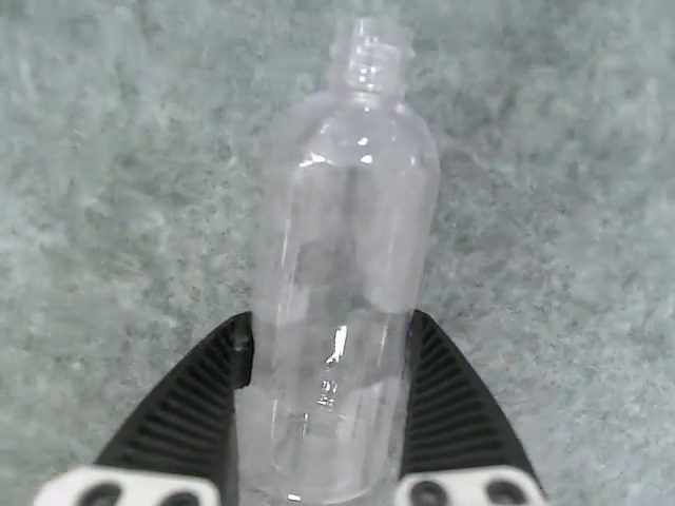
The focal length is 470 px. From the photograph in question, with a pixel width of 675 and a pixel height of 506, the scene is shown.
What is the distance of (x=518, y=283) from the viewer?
0.153 m

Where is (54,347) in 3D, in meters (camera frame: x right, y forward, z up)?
(-0.085, 0.139, -0.027)

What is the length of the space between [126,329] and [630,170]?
161mm

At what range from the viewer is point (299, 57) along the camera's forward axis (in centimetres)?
12.9

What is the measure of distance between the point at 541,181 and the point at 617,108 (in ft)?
0.101

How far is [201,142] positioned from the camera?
5.15 inches

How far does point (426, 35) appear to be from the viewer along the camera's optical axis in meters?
0.132

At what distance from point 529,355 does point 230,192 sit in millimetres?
110

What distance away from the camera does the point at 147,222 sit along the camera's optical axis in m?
0.134

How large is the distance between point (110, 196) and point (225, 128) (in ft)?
0.121

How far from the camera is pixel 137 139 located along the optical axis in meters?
0.129

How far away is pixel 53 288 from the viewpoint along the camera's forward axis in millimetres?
135

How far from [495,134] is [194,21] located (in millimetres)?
88

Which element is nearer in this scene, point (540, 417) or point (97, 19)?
point (97, 19)

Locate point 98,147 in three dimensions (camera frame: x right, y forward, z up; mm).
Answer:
(-67, 128, 29)

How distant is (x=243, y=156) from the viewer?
0.436 feet

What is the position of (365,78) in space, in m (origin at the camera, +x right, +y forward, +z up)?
(0.005, 0.127, 0.047)

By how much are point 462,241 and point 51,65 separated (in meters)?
0.123

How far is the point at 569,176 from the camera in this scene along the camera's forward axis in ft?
0.480
